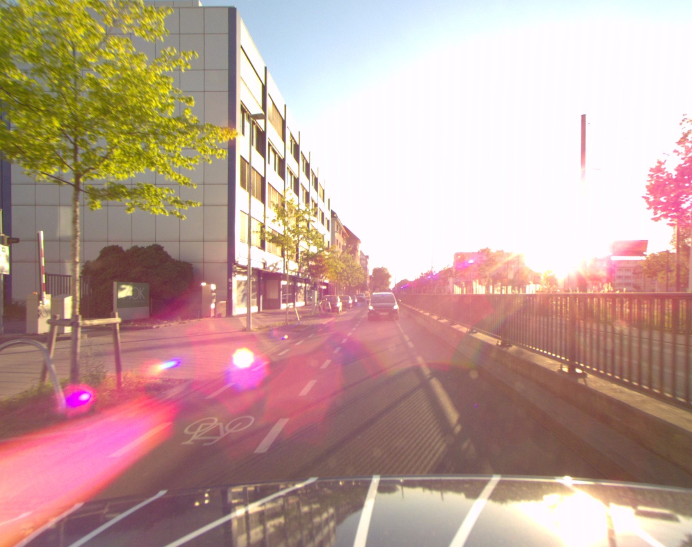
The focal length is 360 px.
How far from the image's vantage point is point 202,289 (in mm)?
21460

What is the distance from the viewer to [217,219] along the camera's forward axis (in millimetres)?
21540

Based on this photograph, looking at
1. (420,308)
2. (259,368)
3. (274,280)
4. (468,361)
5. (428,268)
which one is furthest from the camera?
(428,268)

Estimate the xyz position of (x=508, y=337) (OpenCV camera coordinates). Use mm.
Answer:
(3010, 1185, 6251)

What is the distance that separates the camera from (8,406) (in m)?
5.38

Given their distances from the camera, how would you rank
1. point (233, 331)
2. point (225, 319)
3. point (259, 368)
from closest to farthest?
point (259, 368), point (233, 331), point (225, 319)

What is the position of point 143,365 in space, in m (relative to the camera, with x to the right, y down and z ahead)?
(-4.47, 2.06, 8.24)

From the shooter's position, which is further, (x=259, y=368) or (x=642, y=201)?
(x=642, y=201)

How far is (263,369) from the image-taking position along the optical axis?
27.4 ft

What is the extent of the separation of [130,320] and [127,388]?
11.7 m

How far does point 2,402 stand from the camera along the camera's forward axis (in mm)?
5543

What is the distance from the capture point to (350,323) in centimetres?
1962

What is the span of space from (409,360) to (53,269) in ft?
76.6

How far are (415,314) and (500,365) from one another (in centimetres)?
1607

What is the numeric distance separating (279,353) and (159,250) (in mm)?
11944

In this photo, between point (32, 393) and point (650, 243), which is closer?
point (32, 393)

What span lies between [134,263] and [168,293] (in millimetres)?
2012

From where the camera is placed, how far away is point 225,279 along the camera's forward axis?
21.3 metres

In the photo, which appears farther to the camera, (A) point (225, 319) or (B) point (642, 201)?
(A) point (225, 319)

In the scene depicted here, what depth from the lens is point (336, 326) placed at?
18.2 meters

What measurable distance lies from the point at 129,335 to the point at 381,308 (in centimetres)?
1184

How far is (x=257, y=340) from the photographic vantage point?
497 inches

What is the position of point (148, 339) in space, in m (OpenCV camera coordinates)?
(-6.40, 2.20, 12.18)
